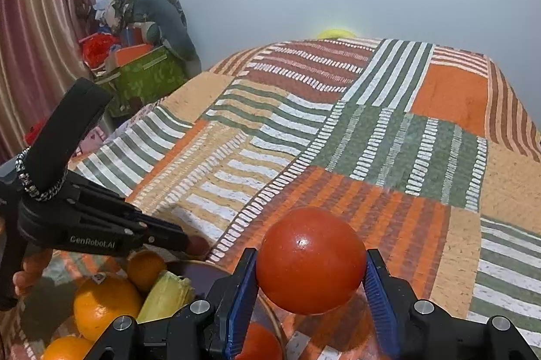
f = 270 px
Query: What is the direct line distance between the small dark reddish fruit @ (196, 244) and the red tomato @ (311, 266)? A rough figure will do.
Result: About 18 cm
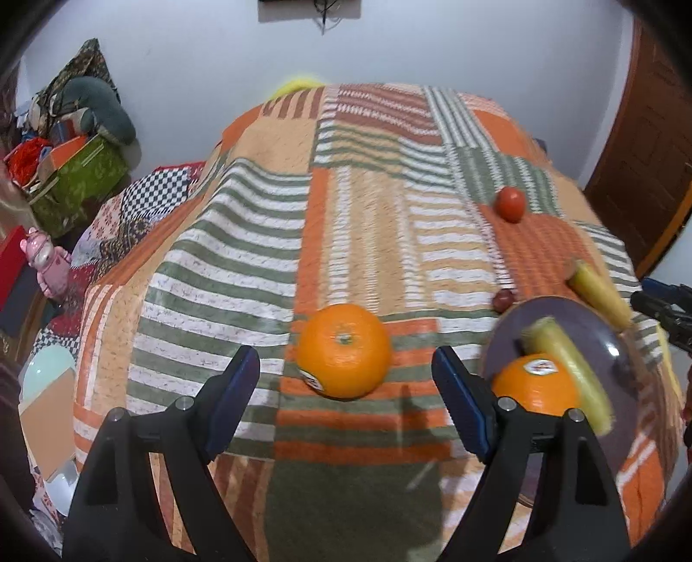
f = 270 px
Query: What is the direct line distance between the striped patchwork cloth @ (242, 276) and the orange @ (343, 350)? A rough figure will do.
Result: About 12 cm
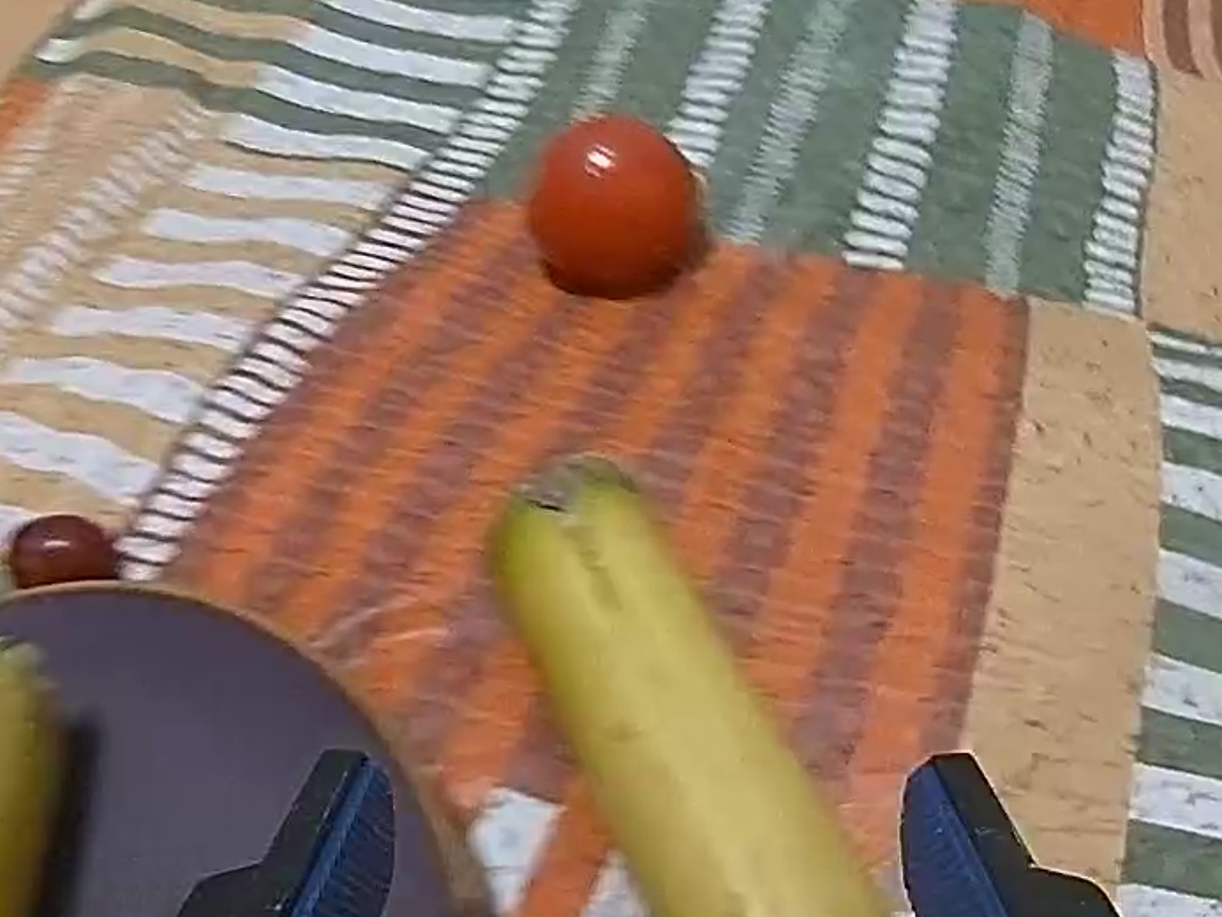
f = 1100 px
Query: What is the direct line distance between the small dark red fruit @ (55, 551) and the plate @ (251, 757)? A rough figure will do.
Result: About 8 cm
